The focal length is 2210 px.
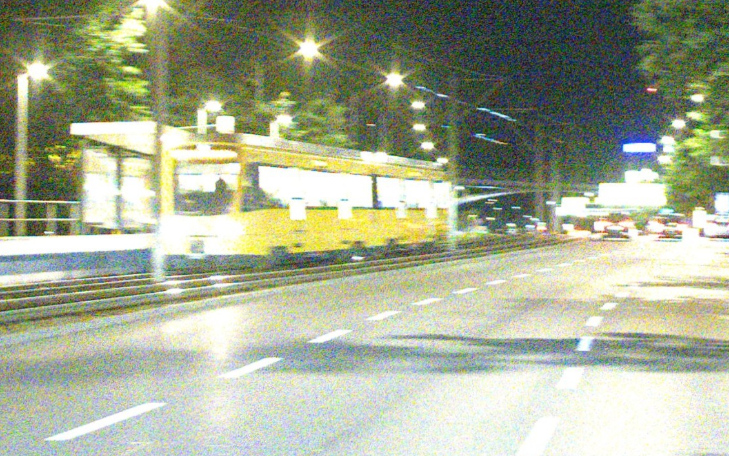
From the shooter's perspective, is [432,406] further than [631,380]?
No

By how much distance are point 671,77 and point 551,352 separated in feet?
99.6

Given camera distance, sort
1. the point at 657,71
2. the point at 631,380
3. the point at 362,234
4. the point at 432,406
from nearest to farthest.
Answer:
the point at 432,406 < the point at 631,380 < the point at 657,71 < the point at 362,234

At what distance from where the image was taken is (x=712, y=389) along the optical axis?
68.6 feet

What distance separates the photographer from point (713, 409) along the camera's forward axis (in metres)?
18.7

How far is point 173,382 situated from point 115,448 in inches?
215

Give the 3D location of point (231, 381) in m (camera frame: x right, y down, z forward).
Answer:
(-1.22, 1.40, 20.38)

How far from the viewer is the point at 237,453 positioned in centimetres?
1464

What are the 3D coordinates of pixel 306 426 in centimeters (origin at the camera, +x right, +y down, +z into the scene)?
(-44, 147, 1648)

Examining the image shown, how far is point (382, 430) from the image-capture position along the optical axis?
643 inches

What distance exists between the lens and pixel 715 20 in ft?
171

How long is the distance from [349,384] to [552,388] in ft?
6.27

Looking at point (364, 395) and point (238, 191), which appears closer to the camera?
point (364, 395)

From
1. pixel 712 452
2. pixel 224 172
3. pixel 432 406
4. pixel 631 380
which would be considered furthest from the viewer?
pixel 224 172

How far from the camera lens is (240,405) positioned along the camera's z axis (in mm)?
18129

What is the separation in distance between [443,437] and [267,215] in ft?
144

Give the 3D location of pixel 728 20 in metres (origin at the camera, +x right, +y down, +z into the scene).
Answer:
(8.78, -4.96, 53.03)

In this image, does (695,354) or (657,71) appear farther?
(657,71)

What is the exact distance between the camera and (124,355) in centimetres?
2351

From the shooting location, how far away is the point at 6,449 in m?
14.5

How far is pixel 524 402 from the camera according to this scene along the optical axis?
19155mm

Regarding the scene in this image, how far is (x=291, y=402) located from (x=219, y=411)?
3.88ft

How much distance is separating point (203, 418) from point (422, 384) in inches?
173
